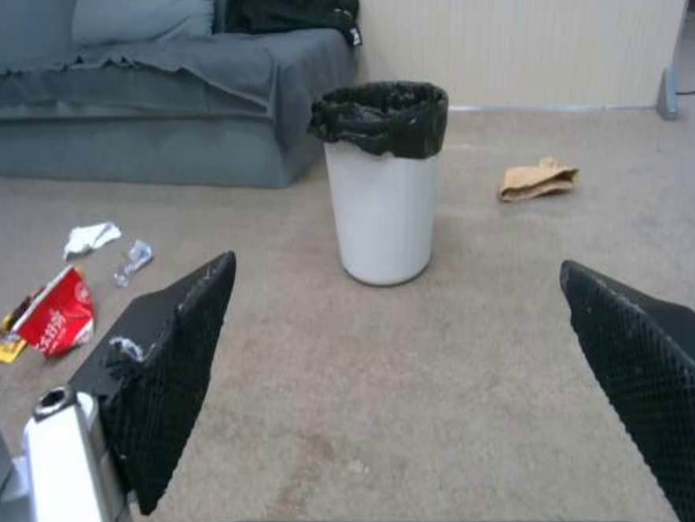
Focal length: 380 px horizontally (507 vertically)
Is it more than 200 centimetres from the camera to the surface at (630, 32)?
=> Nope
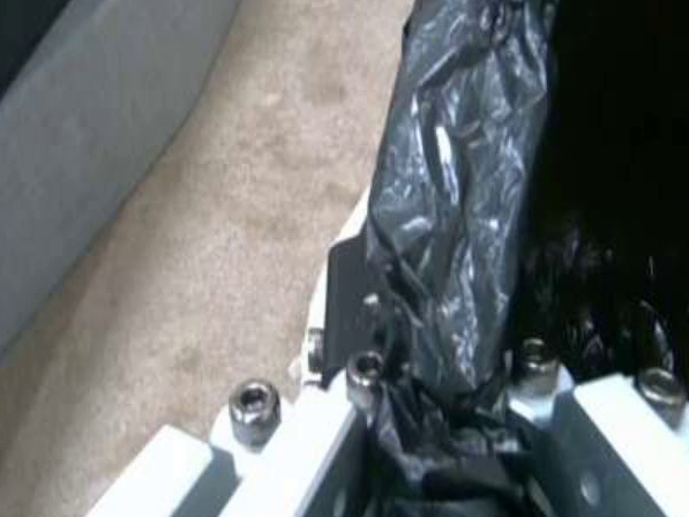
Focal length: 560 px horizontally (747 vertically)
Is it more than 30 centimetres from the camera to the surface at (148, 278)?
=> Yep
